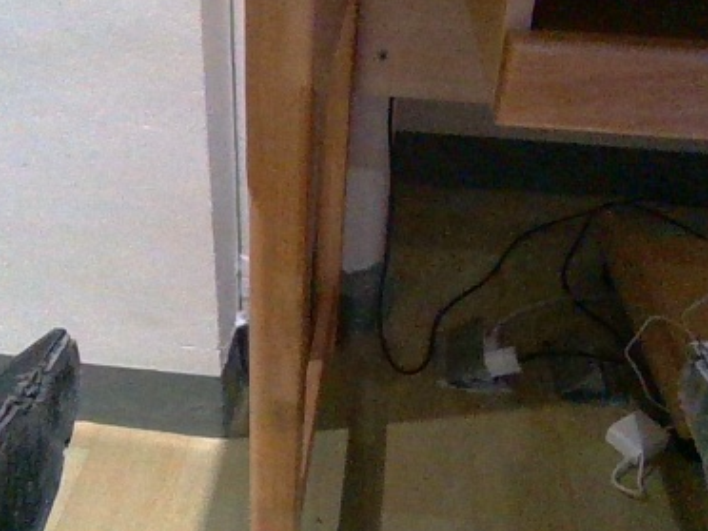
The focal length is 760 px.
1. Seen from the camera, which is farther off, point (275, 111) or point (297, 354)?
point (297, 354)
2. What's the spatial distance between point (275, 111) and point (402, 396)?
73.7 cm
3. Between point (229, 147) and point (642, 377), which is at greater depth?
point (642, 377)
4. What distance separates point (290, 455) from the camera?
59.4 cm
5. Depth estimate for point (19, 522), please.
8.6 cm
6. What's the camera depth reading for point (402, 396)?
109.3 cm
